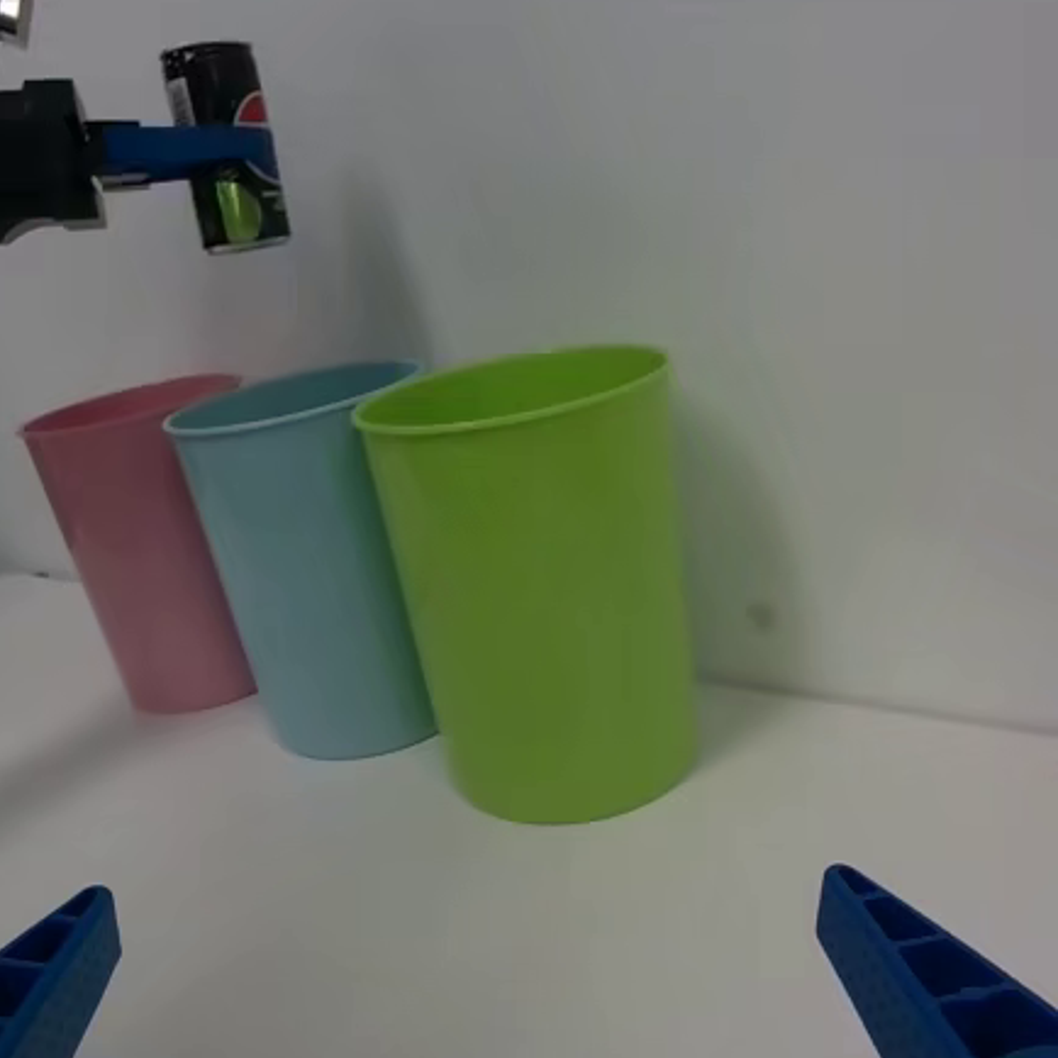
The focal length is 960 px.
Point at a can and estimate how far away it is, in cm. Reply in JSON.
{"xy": [215, 88], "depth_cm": 50.8}
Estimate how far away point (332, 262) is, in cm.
66.2
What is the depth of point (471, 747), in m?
0.517
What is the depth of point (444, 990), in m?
0.423
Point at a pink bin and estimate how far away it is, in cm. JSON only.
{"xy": [132, 539], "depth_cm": 63.5}
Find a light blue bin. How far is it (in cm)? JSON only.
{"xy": [308, 554], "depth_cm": 53.9}
